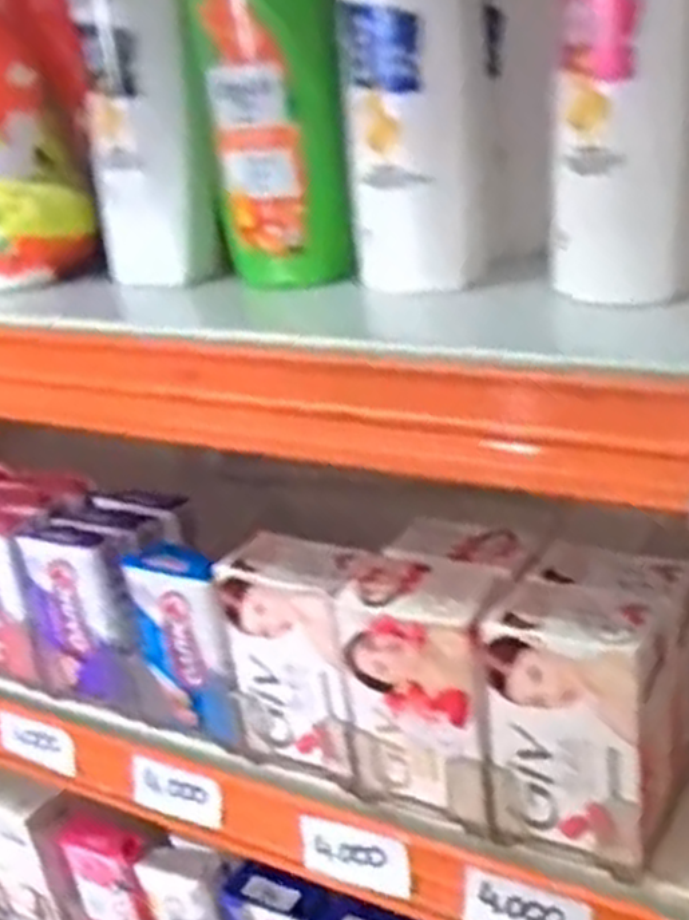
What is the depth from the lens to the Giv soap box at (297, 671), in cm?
43.8
